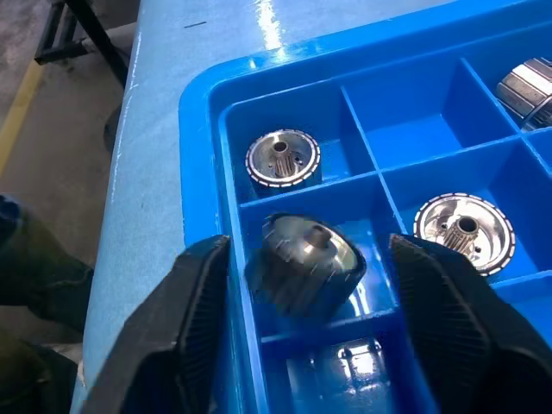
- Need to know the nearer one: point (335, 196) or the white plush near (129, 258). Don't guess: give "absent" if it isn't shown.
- absent
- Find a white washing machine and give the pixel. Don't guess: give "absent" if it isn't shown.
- absent
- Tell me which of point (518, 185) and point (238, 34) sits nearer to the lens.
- point (518, 185)
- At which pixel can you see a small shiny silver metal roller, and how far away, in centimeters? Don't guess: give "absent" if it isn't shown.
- (304, 256), 9.0cm
